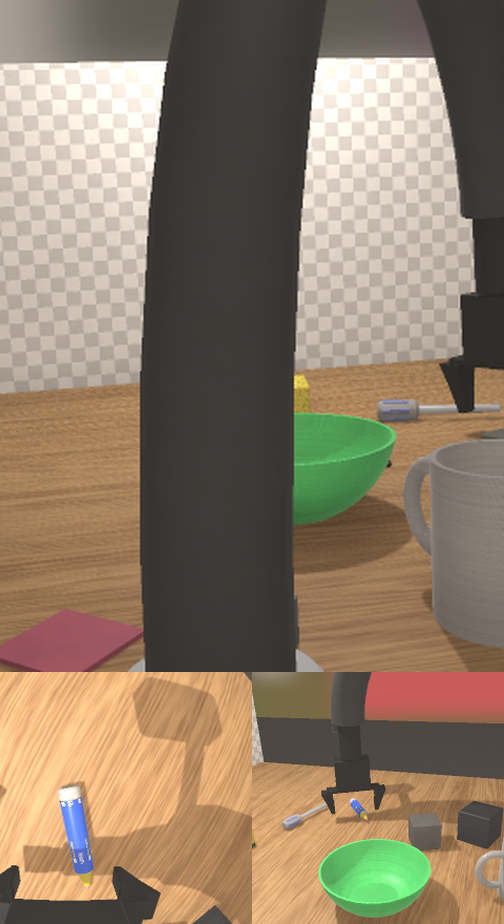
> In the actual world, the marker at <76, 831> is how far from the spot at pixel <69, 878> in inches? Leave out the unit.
2.3
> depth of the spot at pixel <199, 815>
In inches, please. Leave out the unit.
8.0
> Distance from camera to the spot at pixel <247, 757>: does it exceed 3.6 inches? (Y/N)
Y.
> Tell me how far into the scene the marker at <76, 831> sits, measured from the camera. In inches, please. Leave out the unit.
5.8
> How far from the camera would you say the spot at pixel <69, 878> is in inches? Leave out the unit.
6.8
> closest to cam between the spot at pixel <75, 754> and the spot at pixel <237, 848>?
spot at pixel <75, 754>
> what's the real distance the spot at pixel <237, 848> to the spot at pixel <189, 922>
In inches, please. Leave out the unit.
4.9
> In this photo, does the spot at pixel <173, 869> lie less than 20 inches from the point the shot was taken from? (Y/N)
Y.
